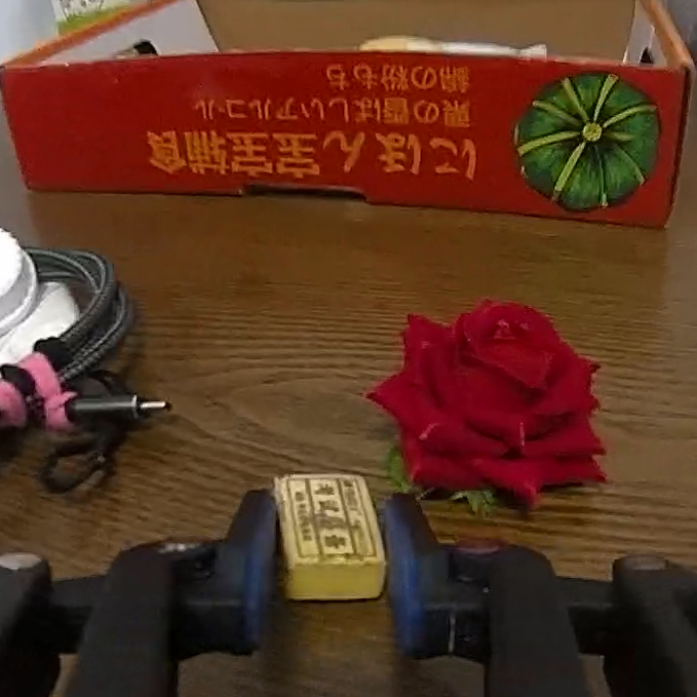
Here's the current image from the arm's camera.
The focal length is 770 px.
1. On screen, relative to the red rose, is the open red cardboard box at (349, 136) up or down?
A) down B) up
B
2. Relative to the photo, should the open red cardboard box at (349, 136) be pushed down or up so it arrives at the small yellow block at (331, 538)?
A) down B) up
A
3. If the red rose stays put, which way does the small yellow block at (331, 538) go to reach it, right or left?
A) left B) right
B
4. To reach where the red rose sits, must the open red cardboard box at (349, 136) move closer to the camera or farther from the camera?
A) closer B) farther
A
5. The red rose is where the open red cardboard box at (349, 136) has to end up. Which way does it move, left or right?
A) left B) right
B
6. Is the 2 centimeters finger gap wide enough to fit the red rose?
A) No B) Yes
A
7. Is the open red cardboard box at (349, 136) closer to the camera than the small yellow block at (331, 538)? Pick closer if so, farther if not.
A) farther B) closer
A
